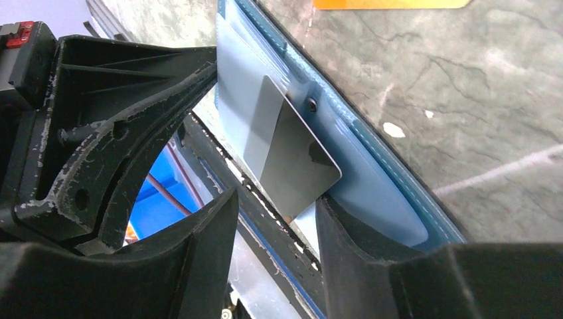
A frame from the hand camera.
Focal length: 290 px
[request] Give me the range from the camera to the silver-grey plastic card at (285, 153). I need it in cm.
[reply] 14.8 centimeters
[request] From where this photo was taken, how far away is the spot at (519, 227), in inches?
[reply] 3.2 inches
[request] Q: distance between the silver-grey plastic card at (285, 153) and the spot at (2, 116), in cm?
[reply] 11.6 centimeters
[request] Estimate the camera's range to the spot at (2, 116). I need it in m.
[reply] 0.110 meters
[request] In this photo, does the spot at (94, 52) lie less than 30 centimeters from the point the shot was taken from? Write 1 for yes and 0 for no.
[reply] 1
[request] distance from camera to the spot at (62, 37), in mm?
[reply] 141 millimeters
